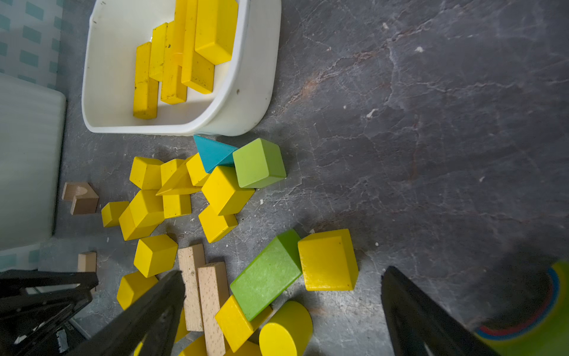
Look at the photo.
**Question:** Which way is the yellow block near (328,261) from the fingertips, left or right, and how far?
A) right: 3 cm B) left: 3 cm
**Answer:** A)

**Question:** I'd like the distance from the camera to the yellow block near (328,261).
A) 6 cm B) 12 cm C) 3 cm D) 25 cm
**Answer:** B)

